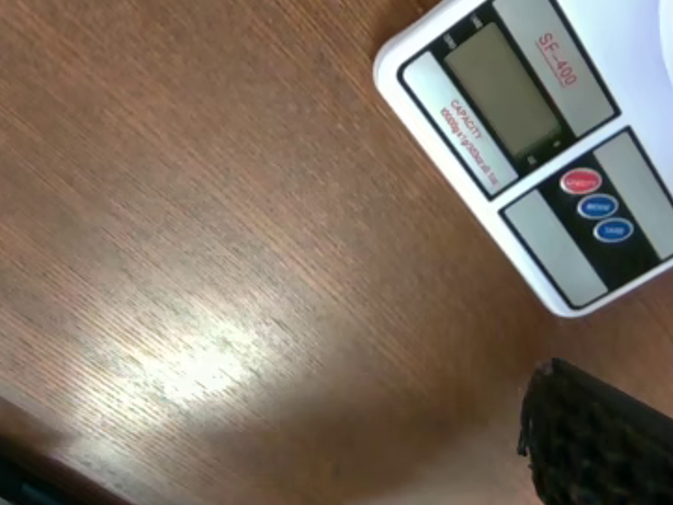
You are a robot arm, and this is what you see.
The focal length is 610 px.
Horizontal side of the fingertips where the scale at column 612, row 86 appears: right
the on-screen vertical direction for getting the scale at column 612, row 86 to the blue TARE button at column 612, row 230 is down
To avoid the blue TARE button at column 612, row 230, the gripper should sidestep left.
